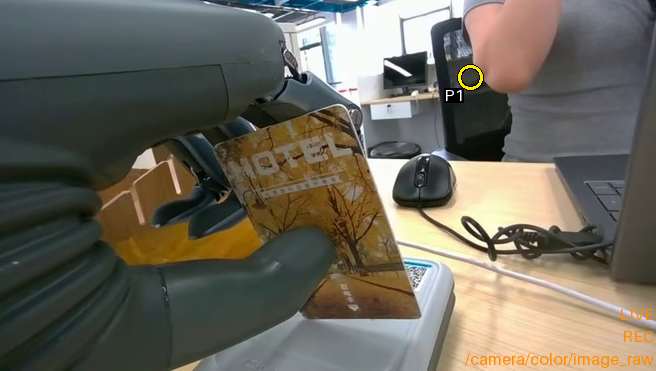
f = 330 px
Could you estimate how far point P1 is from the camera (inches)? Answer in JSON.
{"value_in": 30.4}

